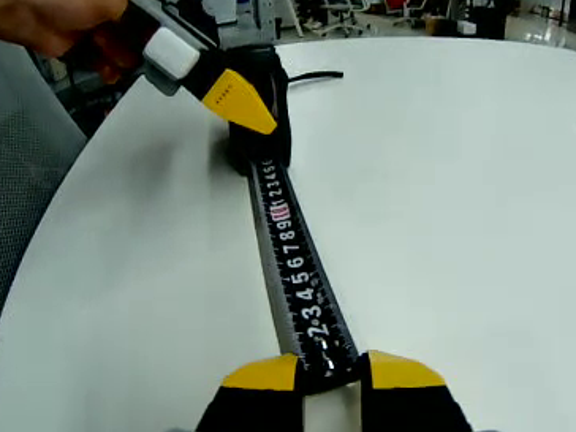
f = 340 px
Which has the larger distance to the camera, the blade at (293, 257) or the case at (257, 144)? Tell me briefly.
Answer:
Farther: the case
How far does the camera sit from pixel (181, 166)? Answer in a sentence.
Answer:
Pixel (181, 166) sits about 10.6 inches away.
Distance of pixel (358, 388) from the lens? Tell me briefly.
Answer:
Around 4.6 inches.
